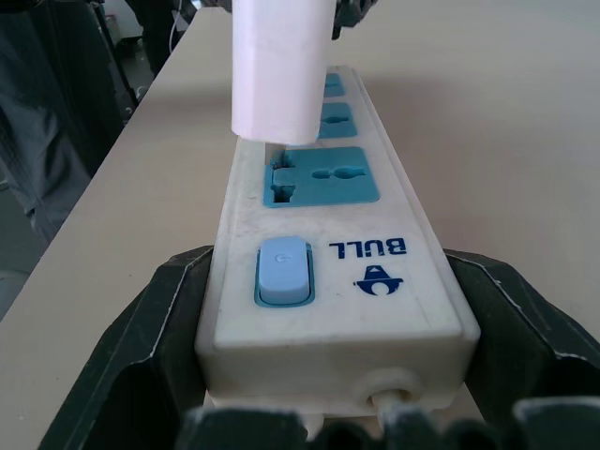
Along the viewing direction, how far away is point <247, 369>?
~2.8 in
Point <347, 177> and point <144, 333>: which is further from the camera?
point <347, 177>
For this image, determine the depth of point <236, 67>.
~2.9 in
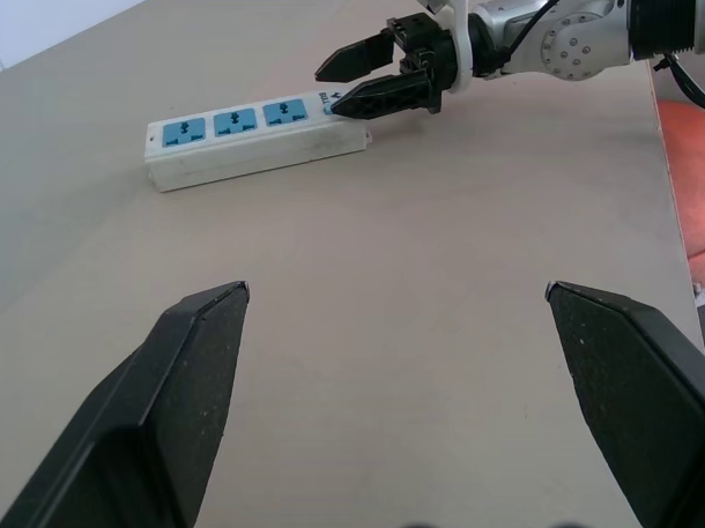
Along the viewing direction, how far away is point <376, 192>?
~13.6 in
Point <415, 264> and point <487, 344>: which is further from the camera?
point <415, 264>
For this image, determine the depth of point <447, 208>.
~12.7 in
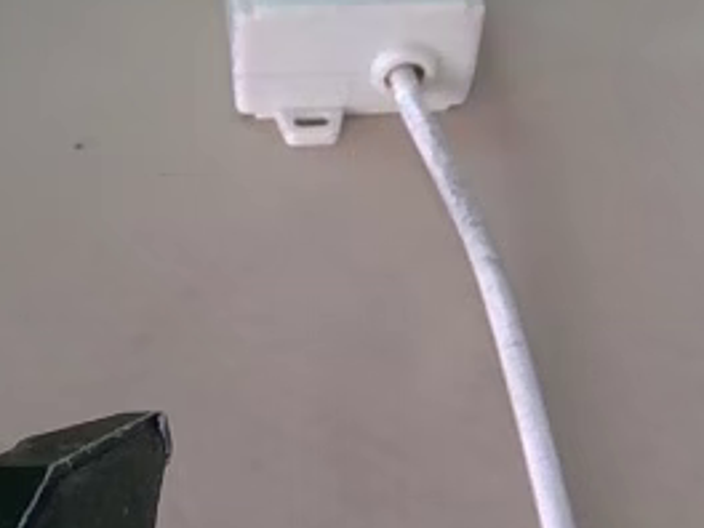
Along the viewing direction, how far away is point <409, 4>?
~10.2 in
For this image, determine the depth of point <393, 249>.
~10.8 in
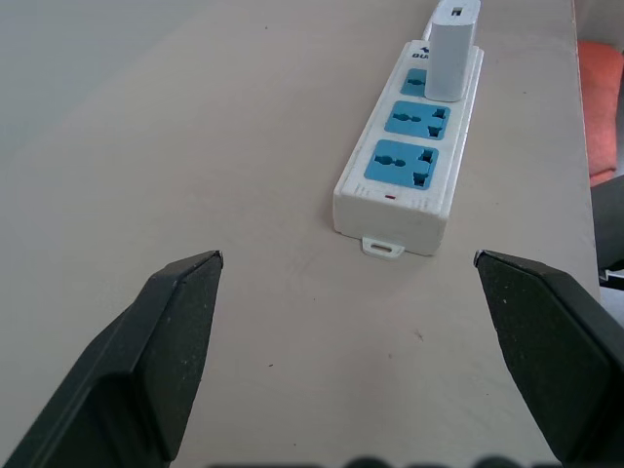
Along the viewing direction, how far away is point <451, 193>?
~7.3 in
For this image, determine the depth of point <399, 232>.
~7.6 in
